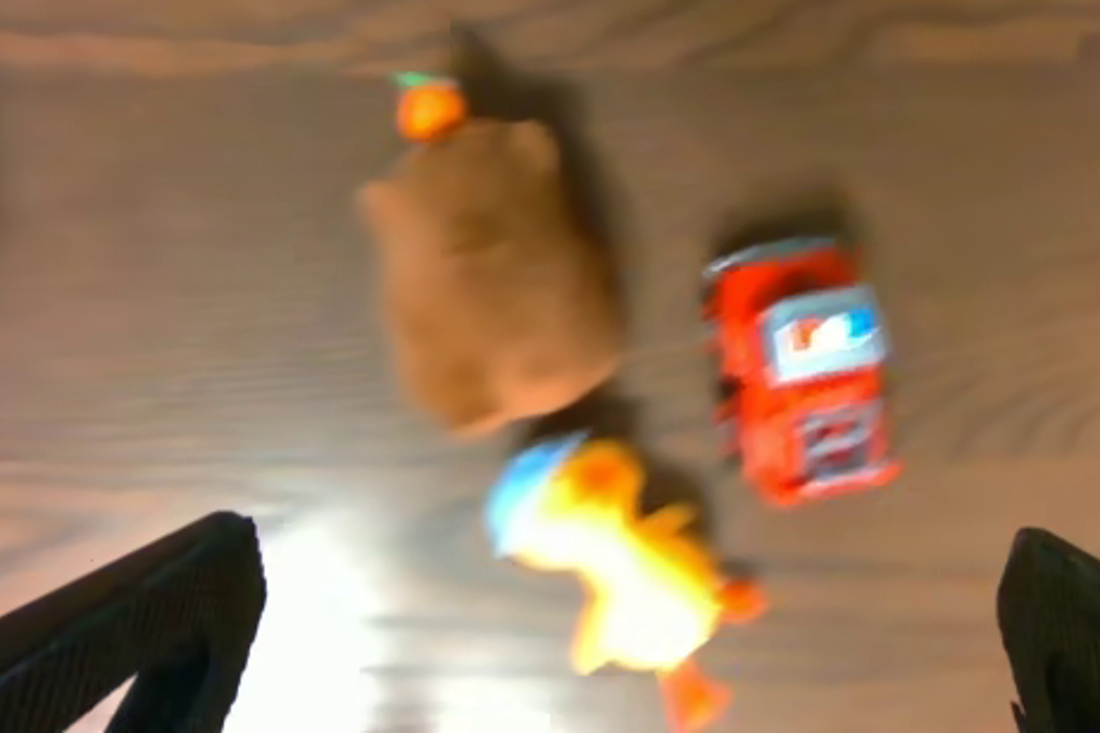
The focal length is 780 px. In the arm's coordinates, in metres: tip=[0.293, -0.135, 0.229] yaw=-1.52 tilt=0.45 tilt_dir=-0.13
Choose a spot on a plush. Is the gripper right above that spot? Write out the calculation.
Plush: at (489, 282)
Going straight down, the gripper lands at: (575, 407)
Error right in the picture ≈ -0.031 m
Error up in the picture ≈ 0.044 m
Picture right, in the arm's axes = (cos(yaw), sin(yaw)) = (cos(-1.52), sin(-1.52)) = (0.051, -0.999)
Picture up, in the arm's axes = (-sin(yaw), cos(yaw)) = (0.999, 0.051)
Move = error right × picture right + error up × picture up = -0.031 × (0.051, -0.999) + 0.044 × (0.999, 0.051) = (0.042, 0.033) m
New position = tip + move = (0.293, -0.135) + (0.042, 0.033) = (0.335, -0.102) m
Length of the move = √(0.042² + 0.033²) = 0.053 m
Lined up (within 0.02 m)? 0.053 ≥ 0.02, so no
